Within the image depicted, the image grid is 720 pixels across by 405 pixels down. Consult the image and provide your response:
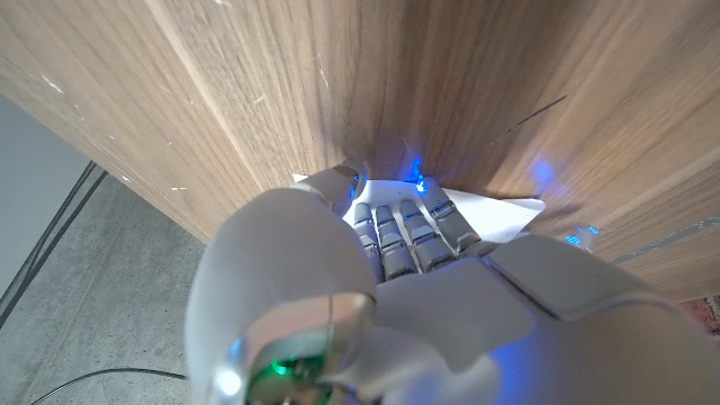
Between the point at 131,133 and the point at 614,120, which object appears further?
the point at 131,133

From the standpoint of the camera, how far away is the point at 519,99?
106mm

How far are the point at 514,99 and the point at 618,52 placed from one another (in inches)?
1.26

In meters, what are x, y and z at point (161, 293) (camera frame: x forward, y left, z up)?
(0.781, 0.602, -0.240)

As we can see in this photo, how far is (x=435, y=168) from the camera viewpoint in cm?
14.2

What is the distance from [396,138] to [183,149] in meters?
0.121

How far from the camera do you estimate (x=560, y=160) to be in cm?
13.1

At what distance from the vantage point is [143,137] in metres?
0.140

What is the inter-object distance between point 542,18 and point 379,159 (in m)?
0.081

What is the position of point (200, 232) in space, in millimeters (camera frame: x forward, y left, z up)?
(230, 141, -19)

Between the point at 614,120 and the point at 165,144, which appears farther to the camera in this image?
the point at 165,144

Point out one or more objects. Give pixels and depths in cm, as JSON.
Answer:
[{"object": "receipt paper", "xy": [494, 210], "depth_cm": 16.5}]

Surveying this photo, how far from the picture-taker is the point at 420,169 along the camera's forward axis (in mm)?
144

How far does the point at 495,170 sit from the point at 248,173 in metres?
0.147

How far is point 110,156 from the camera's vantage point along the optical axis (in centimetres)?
15.5

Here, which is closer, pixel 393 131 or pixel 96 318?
pixel 393 131

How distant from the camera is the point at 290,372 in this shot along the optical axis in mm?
47

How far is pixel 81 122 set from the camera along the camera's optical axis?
133mm
